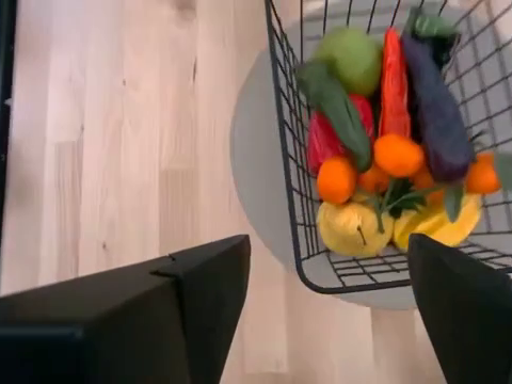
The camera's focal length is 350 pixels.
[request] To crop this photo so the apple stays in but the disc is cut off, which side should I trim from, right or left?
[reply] left
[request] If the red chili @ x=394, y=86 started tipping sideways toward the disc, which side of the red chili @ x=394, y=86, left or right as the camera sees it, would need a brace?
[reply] left
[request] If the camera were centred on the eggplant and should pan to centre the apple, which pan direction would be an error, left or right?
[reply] right
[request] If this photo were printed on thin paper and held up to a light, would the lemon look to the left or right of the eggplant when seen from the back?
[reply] right
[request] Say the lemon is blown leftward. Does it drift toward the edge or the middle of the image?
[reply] the middle
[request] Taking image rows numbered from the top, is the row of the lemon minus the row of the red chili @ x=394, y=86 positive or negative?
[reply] positive
